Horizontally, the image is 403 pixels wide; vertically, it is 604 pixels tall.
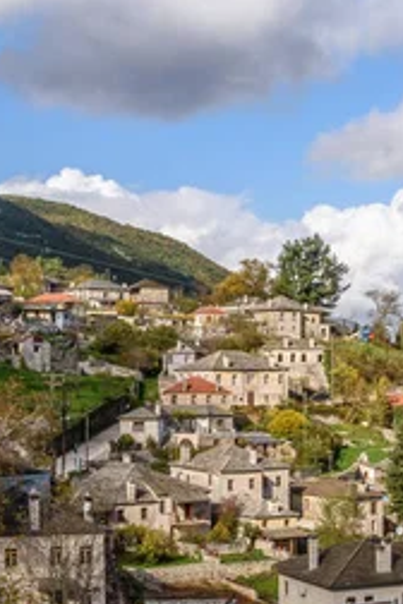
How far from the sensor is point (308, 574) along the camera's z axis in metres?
46.9

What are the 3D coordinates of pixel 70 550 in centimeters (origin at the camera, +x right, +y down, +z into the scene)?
(-577, 1090, 4956)

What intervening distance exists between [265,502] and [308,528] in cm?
447

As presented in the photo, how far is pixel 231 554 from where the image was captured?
62632mm

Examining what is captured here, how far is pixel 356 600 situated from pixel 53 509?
1551 centimetres

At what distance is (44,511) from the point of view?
52.7 m

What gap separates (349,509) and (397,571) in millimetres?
19364

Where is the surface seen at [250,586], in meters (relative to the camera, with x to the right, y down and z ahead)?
(2.45, 14.45, 56.67)

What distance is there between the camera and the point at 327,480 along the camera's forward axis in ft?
236

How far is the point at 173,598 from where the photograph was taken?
52.7m

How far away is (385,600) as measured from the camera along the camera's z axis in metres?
46.4

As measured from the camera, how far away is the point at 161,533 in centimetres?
6231

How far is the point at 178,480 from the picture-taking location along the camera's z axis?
6756cm

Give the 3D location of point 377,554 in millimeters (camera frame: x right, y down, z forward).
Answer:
(7424, 10658, 46824)

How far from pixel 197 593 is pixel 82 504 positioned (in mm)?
7761

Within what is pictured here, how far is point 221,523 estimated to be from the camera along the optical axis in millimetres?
65468
